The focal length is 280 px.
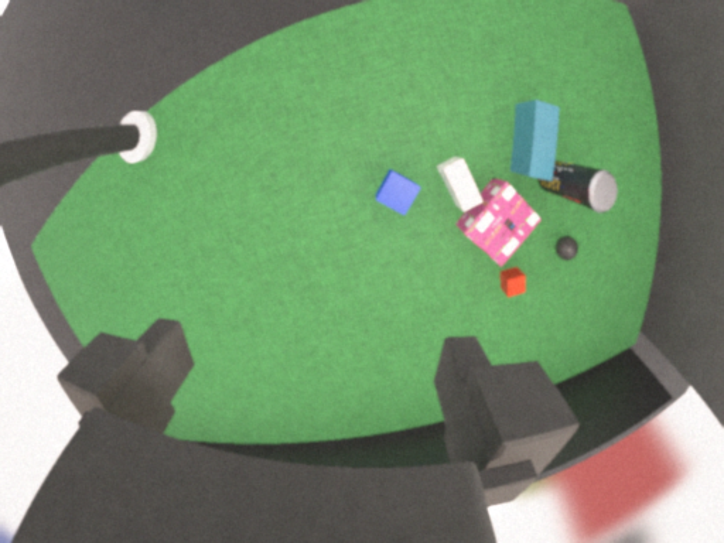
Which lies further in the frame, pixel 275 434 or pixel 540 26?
pixel 275 434

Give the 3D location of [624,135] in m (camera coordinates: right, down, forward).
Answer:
(0.475, -0.247, 0.310)

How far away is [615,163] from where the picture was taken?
33.6 centimetres

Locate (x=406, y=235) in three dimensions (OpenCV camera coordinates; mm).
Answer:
(66, -54, 414)

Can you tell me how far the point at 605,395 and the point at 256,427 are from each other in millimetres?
930

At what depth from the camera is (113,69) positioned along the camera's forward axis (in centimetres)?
91.5

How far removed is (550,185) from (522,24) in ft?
0.853

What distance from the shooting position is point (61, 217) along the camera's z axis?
1.323ft

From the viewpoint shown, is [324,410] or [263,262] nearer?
[263,262]

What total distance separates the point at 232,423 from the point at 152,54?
5.982 ft

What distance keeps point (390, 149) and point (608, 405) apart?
766 millimetres

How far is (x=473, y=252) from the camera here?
1.384ft

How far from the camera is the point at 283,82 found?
322 millimetres

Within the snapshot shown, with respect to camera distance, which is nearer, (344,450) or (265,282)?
(265,282)

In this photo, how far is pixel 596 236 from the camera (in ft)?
1.303

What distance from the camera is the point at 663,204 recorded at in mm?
377

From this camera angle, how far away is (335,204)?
39.8 centimetres
